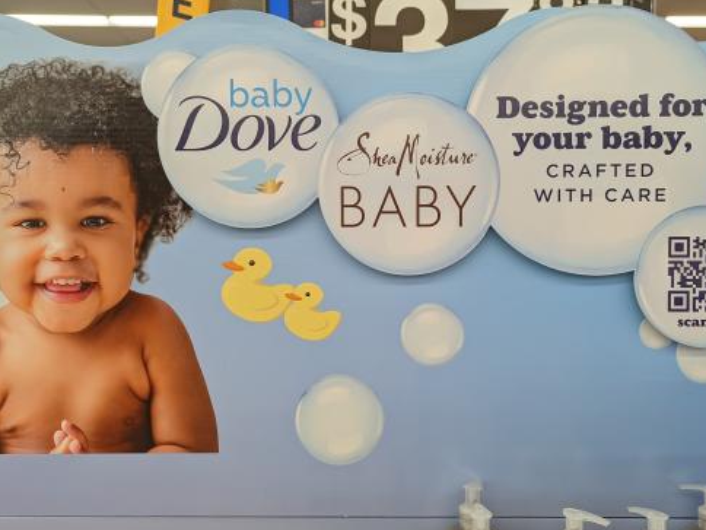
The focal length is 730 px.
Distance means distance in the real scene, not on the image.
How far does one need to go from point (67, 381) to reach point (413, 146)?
703 mm

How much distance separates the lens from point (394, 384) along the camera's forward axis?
1.23 meters

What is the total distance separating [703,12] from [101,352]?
18.4ft

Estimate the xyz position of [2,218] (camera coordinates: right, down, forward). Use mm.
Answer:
(-589, -78, 1236)

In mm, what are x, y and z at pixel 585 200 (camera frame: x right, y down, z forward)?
(383, -106, 1202)

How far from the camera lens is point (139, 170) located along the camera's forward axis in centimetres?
123

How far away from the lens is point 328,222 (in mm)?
1222

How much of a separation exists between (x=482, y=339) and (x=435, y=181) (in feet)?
0.90

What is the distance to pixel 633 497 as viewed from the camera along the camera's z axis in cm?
122

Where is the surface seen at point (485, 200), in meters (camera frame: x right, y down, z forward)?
(0.22, -0.11, 1.21)

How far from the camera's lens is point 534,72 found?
120cm

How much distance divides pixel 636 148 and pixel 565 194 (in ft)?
0.46

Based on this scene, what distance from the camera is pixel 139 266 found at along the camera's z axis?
1.24 metres

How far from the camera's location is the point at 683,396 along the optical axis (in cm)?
121

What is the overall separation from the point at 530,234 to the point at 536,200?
0.06 m

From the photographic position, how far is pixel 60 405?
124cm

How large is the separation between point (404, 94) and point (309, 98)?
16cm

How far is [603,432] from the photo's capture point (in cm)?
122
